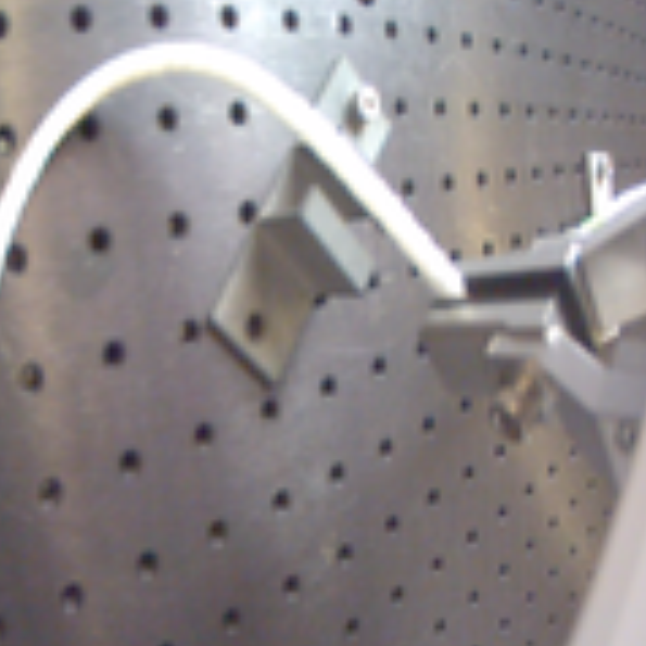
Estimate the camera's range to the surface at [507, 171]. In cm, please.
Around 27.7 centimetres.
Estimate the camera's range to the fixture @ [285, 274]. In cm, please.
Around 19.0 centimetres.
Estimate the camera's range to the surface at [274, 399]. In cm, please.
Around 19.6 centimetres.
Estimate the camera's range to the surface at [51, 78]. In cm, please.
Around 14.4 centimetres.
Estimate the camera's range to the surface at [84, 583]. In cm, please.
Around 15.3 centimetres.
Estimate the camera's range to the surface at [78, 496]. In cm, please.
Around 15.2 centimetres.
